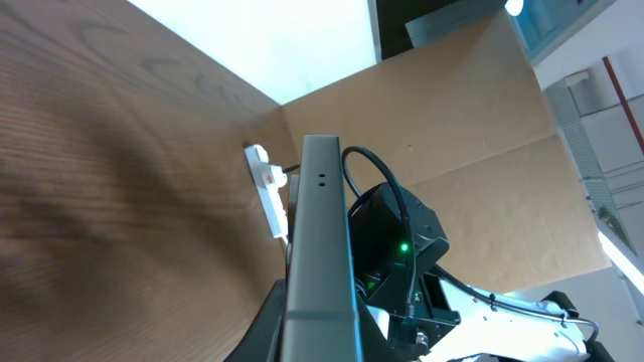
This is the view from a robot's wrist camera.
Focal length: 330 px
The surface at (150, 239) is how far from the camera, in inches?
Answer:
14.4 in.
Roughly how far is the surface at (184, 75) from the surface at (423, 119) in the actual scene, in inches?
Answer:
27.4 in.
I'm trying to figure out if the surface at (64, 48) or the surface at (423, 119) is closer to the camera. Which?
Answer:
The surface at (64, 48).
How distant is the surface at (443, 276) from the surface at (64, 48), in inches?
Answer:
18.0 in.
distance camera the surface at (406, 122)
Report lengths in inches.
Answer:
39.8 in.
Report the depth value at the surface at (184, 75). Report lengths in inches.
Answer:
22.4 in.
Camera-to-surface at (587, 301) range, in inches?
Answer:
112.8 in.
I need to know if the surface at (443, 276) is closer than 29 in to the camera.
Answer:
Yes.
